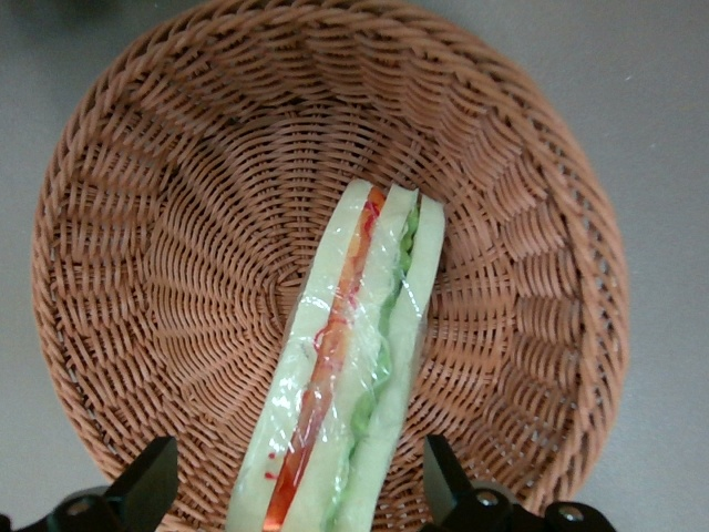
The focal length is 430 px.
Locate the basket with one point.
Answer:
[133,222]

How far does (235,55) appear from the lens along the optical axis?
192 millimetres

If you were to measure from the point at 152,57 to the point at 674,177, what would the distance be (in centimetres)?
24.4

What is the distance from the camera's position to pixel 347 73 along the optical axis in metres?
0.198

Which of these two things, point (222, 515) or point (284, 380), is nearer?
point (284, 380)

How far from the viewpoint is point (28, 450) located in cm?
32.4

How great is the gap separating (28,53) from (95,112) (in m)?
0.119

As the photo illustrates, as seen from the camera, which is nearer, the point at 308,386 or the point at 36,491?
the point at 308,386

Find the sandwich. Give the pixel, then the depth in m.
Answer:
(355,366), 0.165 m

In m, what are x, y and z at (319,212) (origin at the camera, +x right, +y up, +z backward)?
(-0.020, 0.031, -0.228)

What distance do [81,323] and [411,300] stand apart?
0.601 ft

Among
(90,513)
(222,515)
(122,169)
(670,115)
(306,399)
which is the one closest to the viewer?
(90,513)

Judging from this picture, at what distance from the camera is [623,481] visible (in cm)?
22.7

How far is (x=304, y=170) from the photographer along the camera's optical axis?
22.5 centimetres

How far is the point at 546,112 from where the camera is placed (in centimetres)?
16.1

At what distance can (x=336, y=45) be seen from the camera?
0.596 feet

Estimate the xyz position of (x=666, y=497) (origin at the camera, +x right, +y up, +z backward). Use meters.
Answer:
(0.161, -0.117, -0.223)

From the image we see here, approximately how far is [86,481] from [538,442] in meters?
0.318

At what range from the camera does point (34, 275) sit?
0.217 metres
